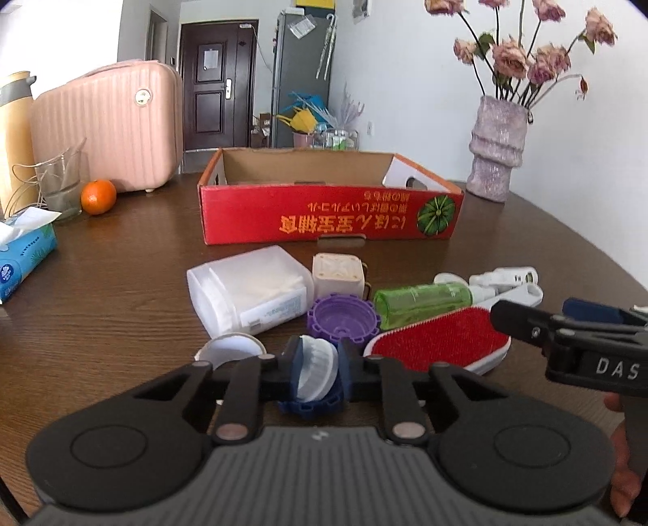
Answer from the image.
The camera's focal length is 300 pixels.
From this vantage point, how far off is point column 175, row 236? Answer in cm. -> about 34 centimetres
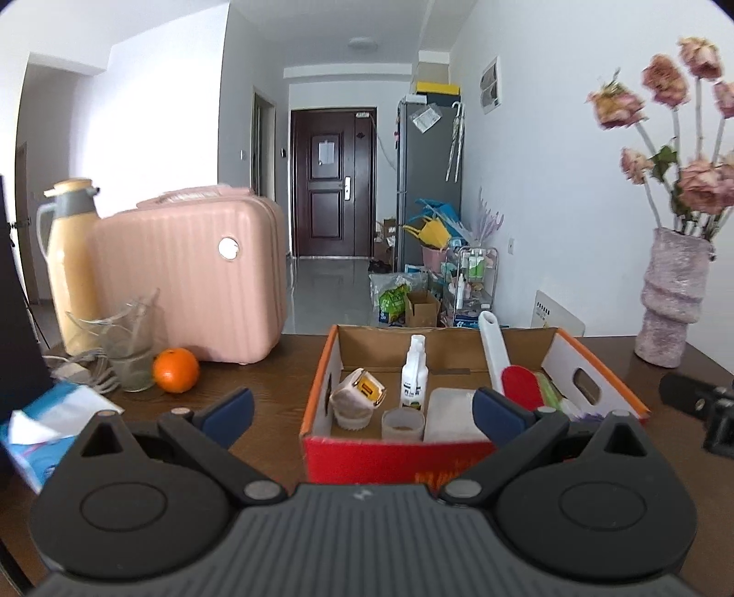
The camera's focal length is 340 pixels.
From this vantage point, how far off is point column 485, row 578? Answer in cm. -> about 4 centimetres
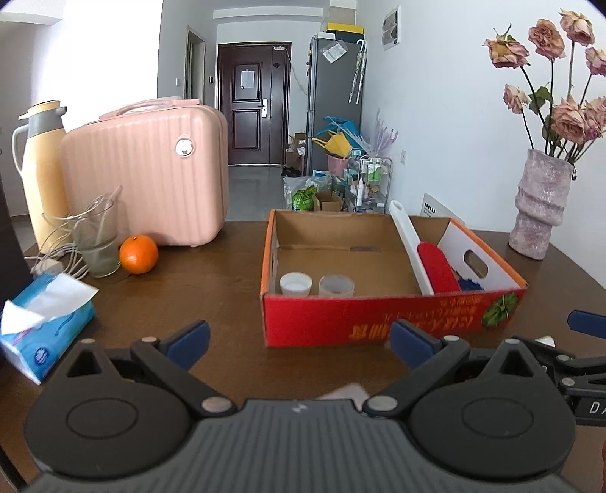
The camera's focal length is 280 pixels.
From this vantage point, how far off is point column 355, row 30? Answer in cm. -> about 232 centimetres
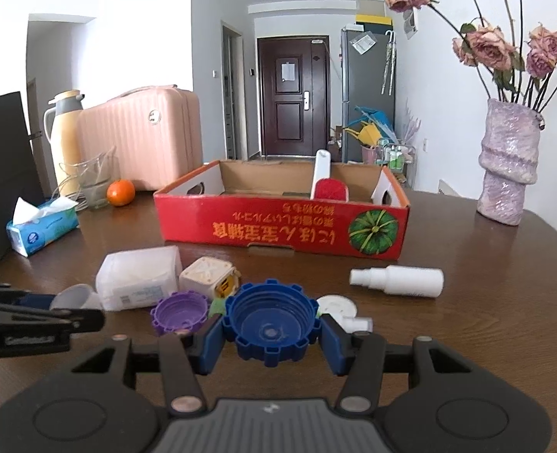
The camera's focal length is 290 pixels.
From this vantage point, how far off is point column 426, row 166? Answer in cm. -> about 167 centimetres
